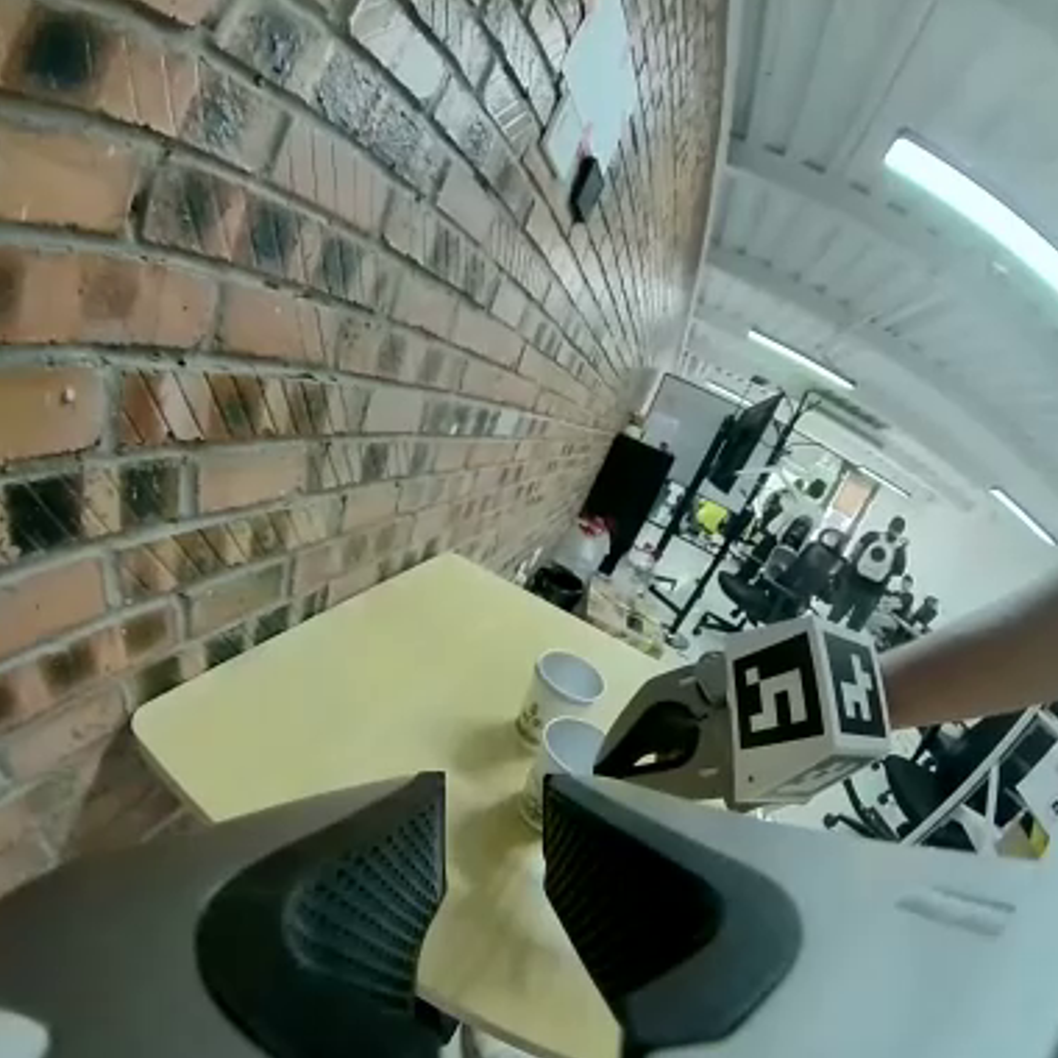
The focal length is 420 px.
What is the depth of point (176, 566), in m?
0.290
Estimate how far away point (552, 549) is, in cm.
237.1
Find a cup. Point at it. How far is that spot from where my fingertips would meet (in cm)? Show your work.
Where the fingertips would meet: pixel (517, 766), depth ≈ 11.0 cm
Cup: pixel (552, 697), depth ≈ 39.7 cm
Ahead = object depth - fingertip depth = 39.7 - 11.0 = 28.7 cm
Right of the fingertips ≈ 5.4 cm
Down from the fingertips ≈ 6.8 cm
Distance = √(ahead² + right² + down²) = √(28.7² + 5.4² + 6.8²) = 30.0 cm
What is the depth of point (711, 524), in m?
3.621
